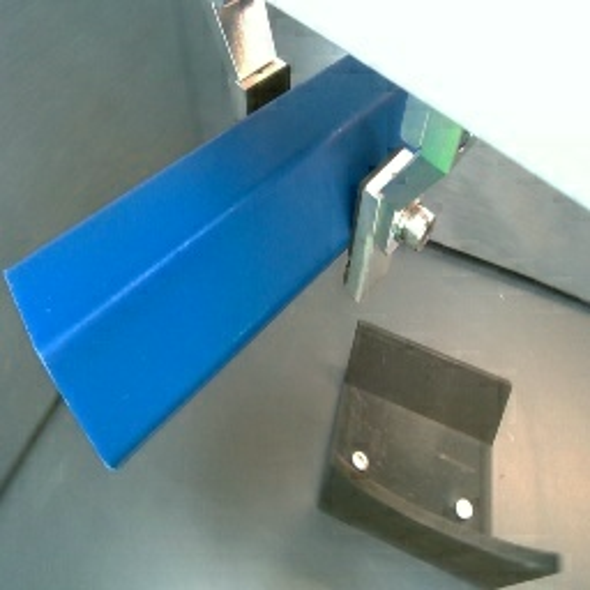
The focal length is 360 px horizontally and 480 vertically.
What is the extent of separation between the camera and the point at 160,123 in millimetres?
370

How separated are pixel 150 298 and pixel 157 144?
0.311 meters

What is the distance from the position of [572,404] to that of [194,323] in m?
0.343

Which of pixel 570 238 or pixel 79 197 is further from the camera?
pixel 570 238

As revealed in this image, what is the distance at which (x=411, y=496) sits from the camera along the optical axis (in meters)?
0.258

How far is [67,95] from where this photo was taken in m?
0.304

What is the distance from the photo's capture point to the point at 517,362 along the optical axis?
0.322 m

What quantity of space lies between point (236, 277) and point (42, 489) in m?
0.238

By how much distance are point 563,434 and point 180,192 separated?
336mm

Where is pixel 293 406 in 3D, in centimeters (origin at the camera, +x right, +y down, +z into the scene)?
(0.5, 6.6, 29.2)

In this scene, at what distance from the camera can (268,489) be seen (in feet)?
0.859

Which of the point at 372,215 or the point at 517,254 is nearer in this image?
the point at 372,215

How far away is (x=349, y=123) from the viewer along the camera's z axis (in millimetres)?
125

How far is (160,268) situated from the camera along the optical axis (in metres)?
0.093

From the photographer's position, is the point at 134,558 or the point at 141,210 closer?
the point at 141,210

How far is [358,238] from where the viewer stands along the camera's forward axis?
128 millimetres

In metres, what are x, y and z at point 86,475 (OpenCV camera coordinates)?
(-0.146, 0.097, 0.259)
